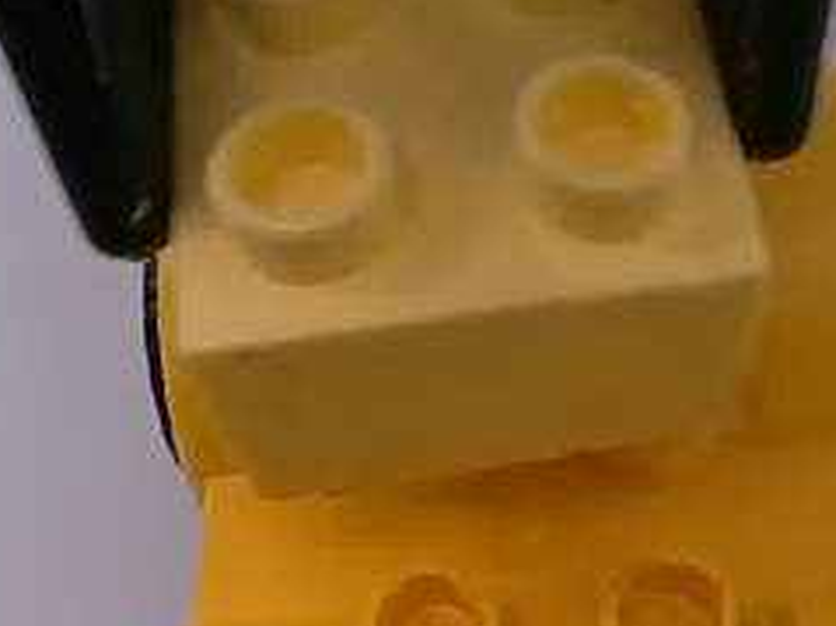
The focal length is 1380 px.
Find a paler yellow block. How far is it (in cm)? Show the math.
Location: (470, 243)
Edge pixels: (185, 200), (724, 116)
Span in pixels = √((724 - 185)² + (200 - 116)²) = 546 px
Actual span ≈ 3.0 cm
Depth = focal length · actual span / span in pixels = 1380 · 3.0 / 546 = 7.6 cm
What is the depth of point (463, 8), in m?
0.08
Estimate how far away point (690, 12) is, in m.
0.08
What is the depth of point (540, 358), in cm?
7.8
